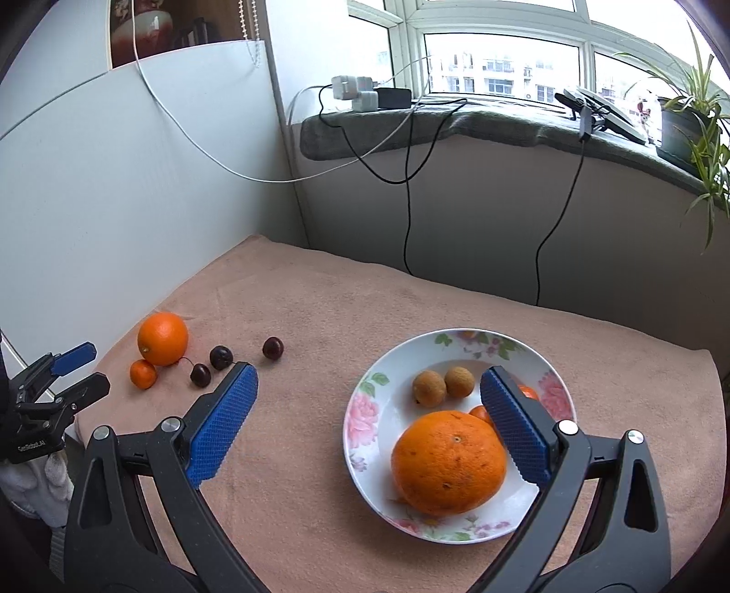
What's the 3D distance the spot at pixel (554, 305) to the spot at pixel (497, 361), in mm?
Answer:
279 millimetres
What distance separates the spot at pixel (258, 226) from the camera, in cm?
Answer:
52.3 centimetres
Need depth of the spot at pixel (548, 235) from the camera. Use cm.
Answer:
32.6 centimetres
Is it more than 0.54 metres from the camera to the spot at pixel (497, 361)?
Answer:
no
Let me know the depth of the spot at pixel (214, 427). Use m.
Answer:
0.071 metres
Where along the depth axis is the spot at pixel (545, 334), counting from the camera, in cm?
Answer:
25.6 centimetres
